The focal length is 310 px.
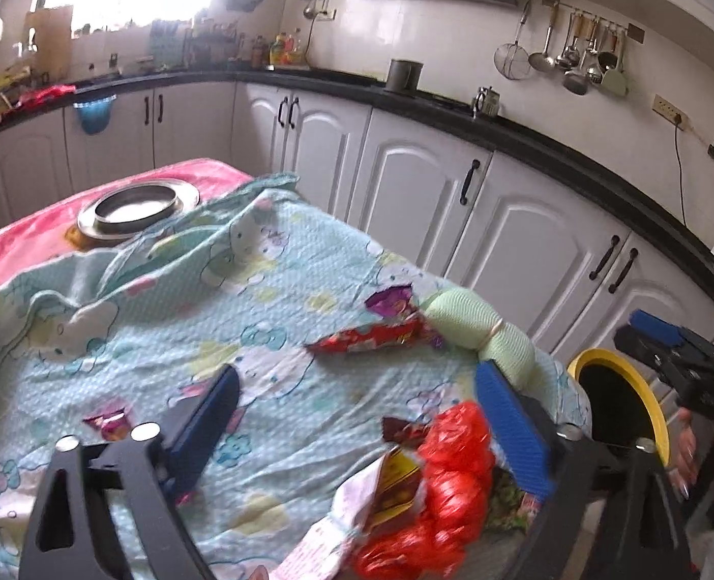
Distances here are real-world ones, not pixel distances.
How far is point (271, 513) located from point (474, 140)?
0.812 metres

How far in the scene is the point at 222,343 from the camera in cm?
24.7

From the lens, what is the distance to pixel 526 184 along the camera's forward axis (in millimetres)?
646

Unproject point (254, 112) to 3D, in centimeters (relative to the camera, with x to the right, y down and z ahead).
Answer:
(-46.2, -80.0, 119.3)

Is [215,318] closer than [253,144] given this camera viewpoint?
Yes

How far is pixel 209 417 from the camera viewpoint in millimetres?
78

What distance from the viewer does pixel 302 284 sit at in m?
0.329

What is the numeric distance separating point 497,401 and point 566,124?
4.251 feet

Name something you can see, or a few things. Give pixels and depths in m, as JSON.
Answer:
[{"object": "pale wrapper", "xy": [355, 517], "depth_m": 0.131}, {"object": "long red snack wrapper", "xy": [370, 341], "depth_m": 0.273}, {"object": "light blue cartoon cloth", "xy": [161, 318], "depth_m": 0.245}, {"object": "small wrapper", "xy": [108, 420], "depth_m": 0.139}, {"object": "crumpled red plastic bag", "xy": [451, 476], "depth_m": 0.154}, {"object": "metal dish", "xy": [136, 209], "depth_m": 0.374}]

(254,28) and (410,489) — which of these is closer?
(410,489)

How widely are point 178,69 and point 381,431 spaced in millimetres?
1947

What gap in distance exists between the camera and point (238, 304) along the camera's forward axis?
0.937ft

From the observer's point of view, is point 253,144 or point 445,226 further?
point 253,144

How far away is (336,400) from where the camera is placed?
0.234 meters

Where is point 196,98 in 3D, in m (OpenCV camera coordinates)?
(-0.727, -0.868, 1.090)

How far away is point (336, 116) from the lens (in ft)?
3.062

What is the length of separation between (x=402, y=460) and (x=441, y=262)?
2.619ft

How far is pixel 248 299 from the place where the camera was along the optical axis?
293mm
